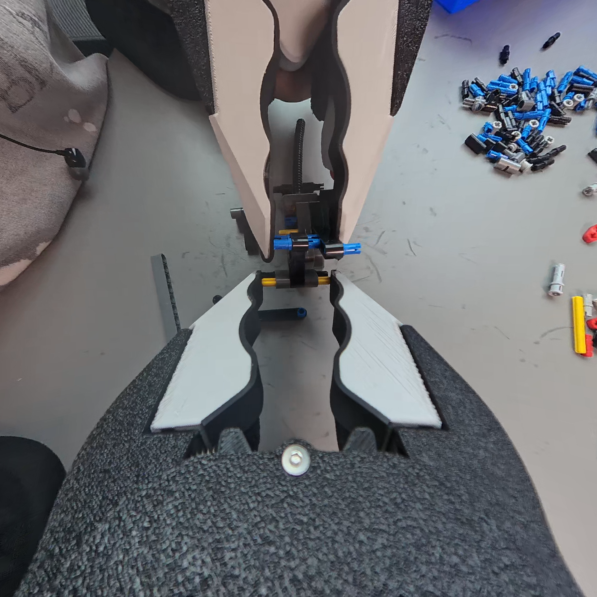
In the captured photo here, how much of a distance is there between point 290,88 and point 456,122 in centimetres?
15.4

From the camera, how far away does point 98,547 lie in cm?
4.1

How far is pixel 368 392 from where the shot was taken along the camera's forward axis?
0.070 meters

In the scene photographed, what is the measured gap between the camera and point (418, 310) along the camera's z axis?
179mm

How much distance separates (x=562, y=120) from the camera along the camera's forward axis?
0.207 metres

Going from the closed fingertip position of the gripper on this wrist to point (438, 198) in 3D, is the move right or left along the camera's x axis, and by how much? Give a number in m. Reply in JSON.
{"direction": "right", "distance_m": 0.111}

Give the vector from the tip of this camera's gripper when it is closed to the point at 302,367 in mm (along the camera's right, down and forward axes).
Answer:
(3, 62, 19)

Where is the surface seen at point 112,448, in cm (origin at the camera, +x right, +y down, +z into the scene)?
(-4.3, 3.4, 5.7)

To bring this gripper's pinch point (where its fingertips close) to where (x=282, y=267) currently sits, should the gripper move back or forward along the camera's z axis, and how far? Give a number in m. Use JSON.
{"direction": "forward", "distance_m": 0.035}

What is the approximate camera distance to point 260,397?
3.07 inches

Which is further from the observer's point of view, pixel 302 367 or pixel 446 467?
pixel 302 367

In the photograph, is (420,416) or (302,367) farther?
(302,367)

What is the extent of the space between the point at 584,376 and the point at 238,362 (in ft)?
0.755

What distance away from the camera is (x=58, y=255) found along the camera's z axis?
0.191 meters

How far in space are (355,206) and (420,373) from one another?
0.083 meters

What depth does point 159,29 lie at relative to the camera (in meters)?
0.214

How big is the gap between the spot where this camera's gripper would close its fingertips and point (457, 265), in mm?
123

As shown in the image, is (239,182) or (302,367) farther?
(302,367)

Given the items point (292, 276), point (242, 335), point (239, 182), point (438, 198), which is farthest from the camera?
point (438, 198)

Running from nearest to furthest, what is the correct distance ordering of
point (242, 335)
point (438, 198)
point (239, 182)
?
point (242, 335) < point (239, 182) < point (438, 198)

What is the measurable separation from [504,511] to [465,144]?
25.4 centimetres

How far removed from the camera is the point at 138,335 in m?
0.177

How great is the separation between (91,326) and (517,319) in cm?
30.3

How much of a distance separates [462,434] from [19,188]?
0.898 feet

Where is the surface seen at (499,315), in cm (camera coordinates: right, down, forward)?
(14.3, 1.2, 17.8)

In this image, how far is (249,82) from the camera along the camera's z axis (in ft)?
0.318

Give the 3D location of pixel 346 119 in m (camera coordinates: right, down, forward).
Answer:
(0.021, -0.076, 0.106)
